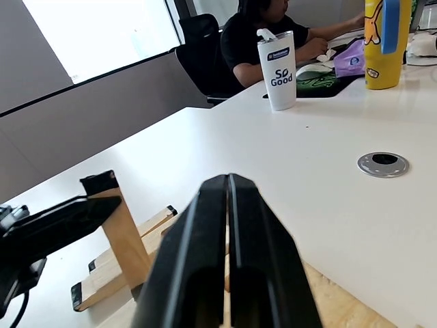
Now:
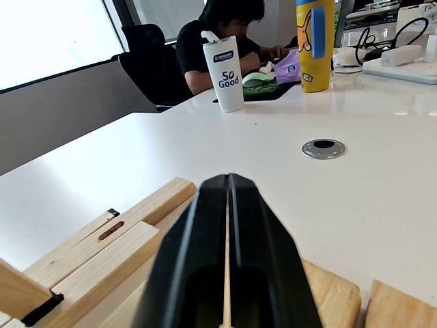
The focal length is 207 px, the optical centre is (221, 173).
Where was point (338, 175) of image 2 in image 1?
[396, 198]
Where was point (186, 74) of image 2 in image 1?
[234, 68]
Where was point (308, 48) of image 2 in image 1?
[376, 41]
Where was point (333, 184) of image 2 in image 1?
[389, 209]
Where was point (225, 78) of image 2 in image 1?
[278, 76]
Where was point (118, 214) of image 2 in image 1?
[176, 212]
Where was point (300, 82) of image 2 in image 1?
[363, 76]
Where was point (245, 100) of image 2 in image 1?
[298, 96]
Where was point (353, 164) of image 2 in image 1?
[416, 187]
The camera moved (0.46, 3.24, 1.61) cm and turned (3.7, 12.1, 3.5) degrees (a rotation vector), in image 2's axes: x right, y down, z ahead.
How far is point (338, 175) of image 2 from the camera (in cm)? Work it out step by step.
Match in image 1: (396, 198)
Lens distortion: small
With the camera's turn undone = (396, 198) rotated by (-3.7, -12.1, -3.5) degrees = (334, 199)
Parallax in y = 199 - 175 = 24 px
Pixels from centre = 199 - 173 = 26 px
Depth = (focal length · move down - pixels from centre · move ahead) / parallax = (207 · 3.24 - 26 · 1.61) / 24 = (670.68 - 41.86) / 24 = 628.82 / 24 = 26.2 cm
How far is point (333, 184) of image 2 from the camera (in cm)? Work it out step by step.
Match in image 1: (389, 209)
Lens distortion: small
With the camera's turn undone = (389, 209) rotated by (-3.7, -12.1, -3.5) degrees = (330, 209)
Parallax in y = 209 - 184 = 25 px
Pixels from centre = 209 - 173 = 36 px
Depth = (focal length · move down - pixels from centre · move ahead) / parallax = (207 · 3.24 - 36 · 1.61) / 25 = (670.68 - 57.96) / 25 = 612.72 / 25 = 24.5 cm
